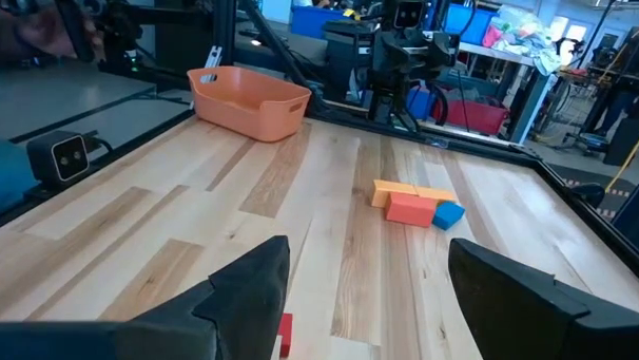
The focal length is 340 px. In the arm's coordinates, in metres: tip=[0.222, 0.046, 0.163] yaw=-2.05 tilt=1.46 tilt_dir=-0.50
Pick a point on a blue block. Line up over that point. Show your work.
Blue block: pixel (450, 211)
Going straight down, the gripper lands: below the image
Gap right in the image: about 0.178 m
Gap up in the image: about 0.332 m
Image right, in the arm's axes = (cos(yaw), sin(yaw)) = (cos(-2.05), sin(-2.05)) = (-0.461, -0.887)
Image up, in the arm's axes = (-sin(yaw), cos(yaw)) = (0.887, -0.461)
Move = gap right * image right + gap up * image up = 0.178 * (-0.461, -0.887) + 0.332 * (0.887, -0.461) = (0.212, -0.311) m
Goal = tip + move = (0.222, 0.046) + (0.212, -0.311) = (0.434, -0.265) m
Distance to move = sqrt(0.212^2 + (-0.311)^2) = 0.376 m
Lined up to begin with (within 0.02 m)? 0.376 >= 0.02, so no
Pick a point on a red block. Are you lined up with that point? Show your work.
Red block: pixel (410, 209)
Going straight down, the gripper lands: below the image
Gap right in the image: about 0.112 m
Gap up in the image: about 0.304 m
Image right, in the arm's axes = (cos(yaw), sin(yaw)) = (cos(-2.05), sin(-2.05)) = (-0.461, -0.887)
Image up, in the arm's axes = (-sin(yaw), cos(yaw)) = (0.887, -0.461)
Move = gap right * image right + gap up * image up = 0.112 * (-0.461, -0.887) + 0.304 * (0.887, -0.461) = (0.218, -0.239) m
Goal = tip + move = (0.222, 0.046) + (0.218, -0.239) = (0.440, -0.193) m
Distance to move = sqrt(0.218^2 + (-0.239)^2) = 0.323 m
Lined up (within 0.02 m)? 0.323 >= 0.02, so no
